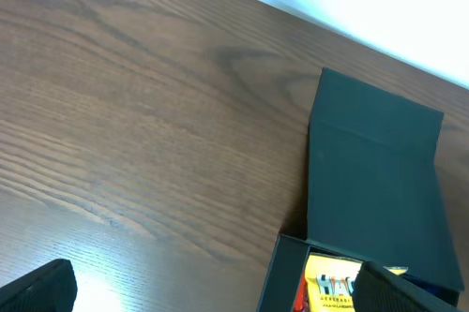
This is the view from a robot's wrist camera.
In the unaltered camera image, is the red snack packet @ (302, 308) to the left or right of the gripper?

Right.

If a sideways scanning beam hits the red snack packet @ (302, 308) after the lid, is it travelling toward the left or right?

Left.

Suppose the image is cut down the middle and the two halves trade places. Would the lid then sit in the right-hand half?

No.

